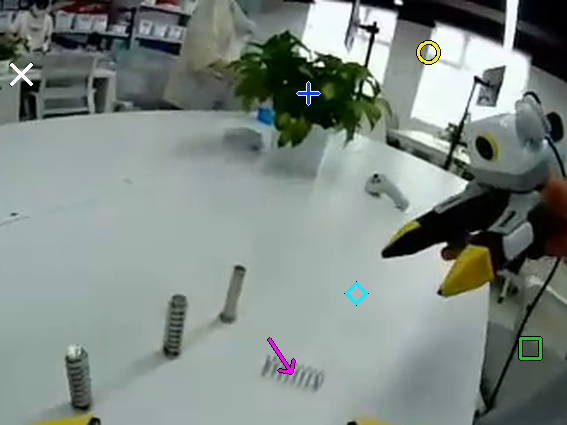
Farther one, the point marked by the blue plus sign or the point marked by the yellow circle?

point marked by the yellow circle

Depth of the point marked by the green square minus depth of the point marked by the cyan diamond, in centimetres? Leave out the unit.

50.3

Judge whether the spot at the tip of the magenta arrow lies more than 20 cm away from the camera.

Yes

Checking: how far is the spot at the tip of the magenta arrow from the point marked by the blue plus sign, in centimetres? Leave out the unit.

65.7

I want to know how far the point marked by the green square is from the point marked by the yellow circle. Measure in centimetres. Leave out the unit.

522.6

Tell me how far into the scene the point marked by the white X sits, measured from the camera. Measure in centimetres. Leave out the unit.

225.0

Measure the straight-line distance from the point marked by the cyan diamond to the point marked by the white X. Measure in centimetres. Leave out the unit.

309.5

